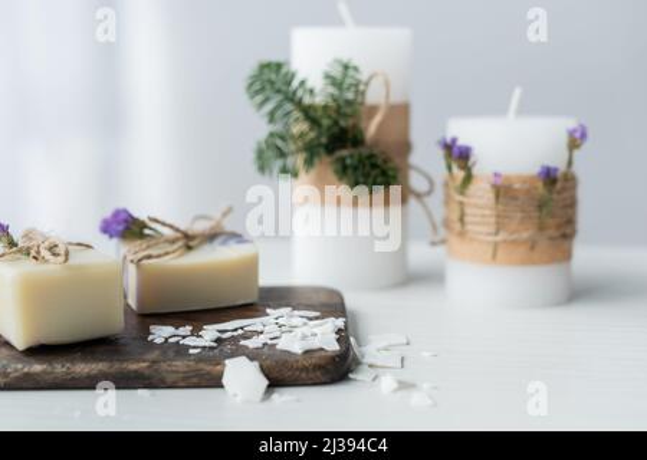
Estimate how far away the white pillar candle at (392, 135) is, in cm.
80.1
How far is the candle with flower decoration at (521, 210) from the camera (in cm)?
75.2
